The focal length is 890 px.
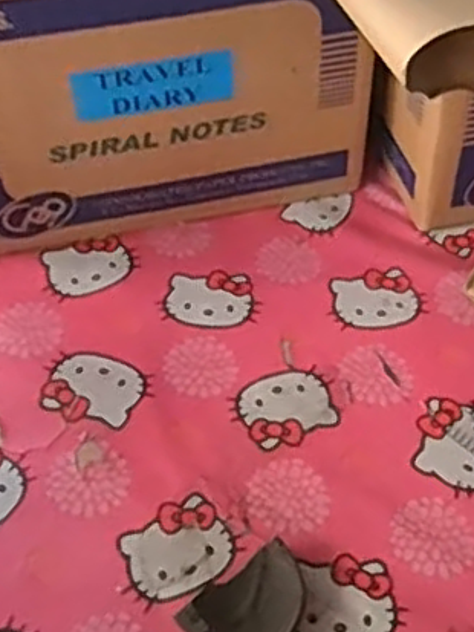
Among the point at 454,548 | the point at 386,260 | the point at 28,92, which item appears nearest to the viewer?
the point at 454,548

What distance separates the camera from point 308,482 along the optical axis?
0.700 meters

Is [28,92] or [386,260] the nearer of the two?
[28,92]

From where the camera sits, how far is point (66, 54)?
73.9 cm

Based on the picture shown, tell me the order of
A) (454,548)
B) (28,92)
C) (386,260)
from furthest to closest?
(386,260) → (28,92) → (454,548)

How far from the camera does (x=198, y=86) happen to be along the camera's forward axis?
0.787 metres

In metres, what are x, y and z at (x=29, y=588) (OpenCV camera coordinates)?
(-0.148, 0.196, 0.653)

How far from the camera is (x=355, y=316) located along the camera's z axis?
2.674 ft

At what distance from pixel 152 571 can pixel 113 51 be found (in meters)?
0.412

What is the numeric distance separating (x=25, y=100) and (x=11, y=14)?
0.257 feet

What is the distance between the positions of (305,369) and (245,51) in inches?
10.90

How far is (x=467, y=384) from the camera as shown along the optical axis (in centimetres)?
75.5

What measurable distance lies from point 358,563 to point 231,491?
0.113m

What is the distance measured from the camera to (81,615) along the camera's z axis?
63.5 centimetres

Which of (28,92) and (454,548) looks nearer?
(454,548)

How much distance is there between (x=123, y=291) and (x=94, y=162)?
11.9 centimetres

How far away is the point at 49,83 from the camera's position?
75.5 centimetres

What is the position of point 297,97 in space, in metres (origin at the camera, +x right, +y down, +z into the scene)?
(0.056, -0.199, 0.820)

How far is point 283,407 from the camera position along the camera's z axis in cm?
75.0

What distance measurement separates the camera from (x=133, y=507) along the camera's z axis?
2.264ft

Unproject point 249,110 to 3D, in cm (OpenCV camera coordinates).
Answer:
(1.3, -18.5, 82.0)

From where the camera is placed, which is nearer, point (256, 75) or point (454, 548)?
point (454, 548)

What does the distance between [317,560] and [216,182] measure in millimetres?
391
